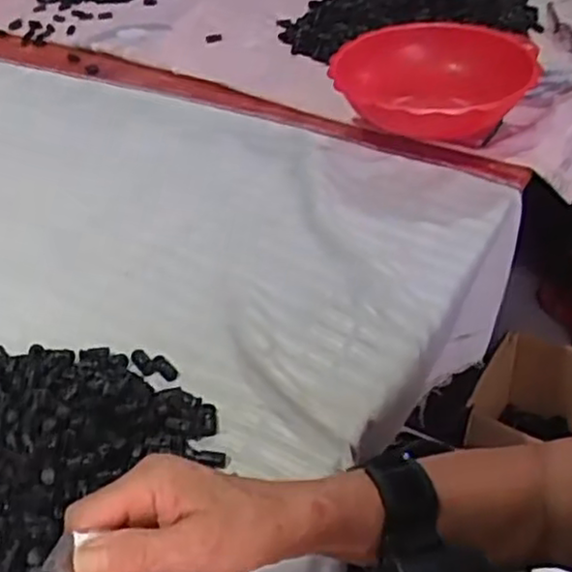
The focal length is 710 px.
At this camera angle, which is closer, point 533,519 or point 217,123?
point 533,519

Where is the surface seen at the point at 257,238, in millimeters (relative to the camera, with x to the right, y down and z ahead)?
(-30, -51, 763)

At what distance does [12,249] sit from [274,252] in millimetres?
284

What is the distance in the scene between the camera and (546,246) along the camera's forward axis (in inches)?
53.31

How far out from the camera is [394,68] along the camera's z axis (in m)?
0.909

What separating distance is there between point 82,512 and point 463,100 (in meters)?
0.765

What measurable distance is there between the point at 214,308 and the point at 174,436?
154 mm

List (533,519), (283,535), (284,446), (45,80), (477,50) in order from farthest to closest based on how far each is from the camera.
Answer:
1. (45,80)
2. (477,50)
3. (284,446)
4. (533,519)
5. (283,535)

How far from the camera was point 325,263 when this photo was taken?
0.729 m

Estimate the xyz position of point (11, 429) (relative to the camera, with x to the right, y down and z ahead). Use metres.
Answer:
(-0.208, 0.109, 0.538)

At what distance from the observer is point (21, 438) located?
1.730ft

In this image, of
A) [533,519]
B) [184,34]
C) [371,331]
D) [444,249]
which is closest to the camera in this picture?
[533,519]

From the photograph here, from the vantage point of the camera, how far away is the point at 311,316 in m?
0.670

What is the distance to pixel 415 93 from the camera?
924 millimetres

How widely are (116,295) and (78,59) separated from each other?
2.093 ft

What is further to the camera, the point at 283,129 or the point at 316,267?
the point at 283,129

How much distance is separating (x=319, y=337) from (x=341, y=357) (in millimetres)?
30

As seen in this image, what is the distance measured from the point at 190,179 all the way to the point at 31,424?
15.95 inches

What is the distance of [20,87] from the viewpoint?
42.88 inches

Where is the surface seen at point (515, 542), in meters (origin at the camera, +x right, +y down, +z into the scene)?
(0.139, 0.155, 0.438)

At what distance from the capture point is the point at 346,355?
63.9 centimetres

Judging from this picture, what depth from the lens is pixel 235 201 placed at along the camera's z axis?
81.9cm

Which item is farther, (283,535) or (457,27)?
(457,27)
